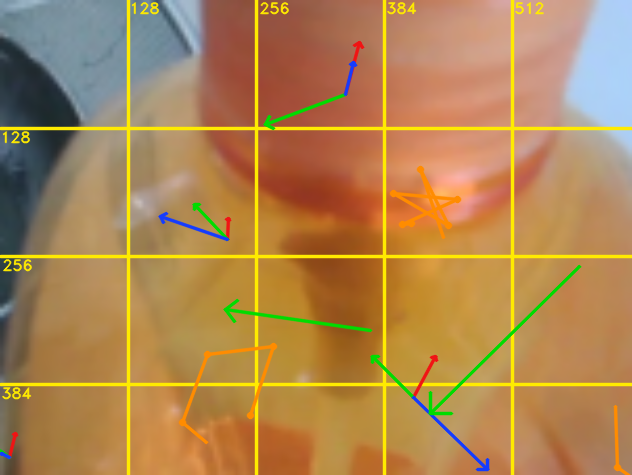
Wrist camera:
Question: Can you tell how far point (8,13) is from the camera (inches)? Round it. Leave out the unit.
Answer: 11

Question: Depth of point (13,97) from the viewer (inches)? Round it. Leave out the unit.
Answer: 11

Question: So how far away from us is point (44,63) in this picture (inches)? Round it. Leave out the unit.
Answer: 11

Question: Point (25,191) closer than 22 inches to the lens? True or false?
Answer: true

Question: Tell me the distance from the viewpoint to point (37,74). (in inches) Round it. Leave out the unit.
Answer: 11

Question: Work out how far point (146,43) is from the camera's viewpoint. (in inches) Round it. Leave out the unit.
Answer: 11

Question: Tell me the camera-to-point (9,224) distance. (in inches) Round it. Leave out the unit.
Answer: 10

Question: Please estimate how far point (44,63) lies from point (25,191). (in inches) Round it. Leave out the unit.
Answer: 2

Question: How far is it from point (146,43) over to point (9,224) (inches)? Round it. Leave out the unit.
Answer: 3

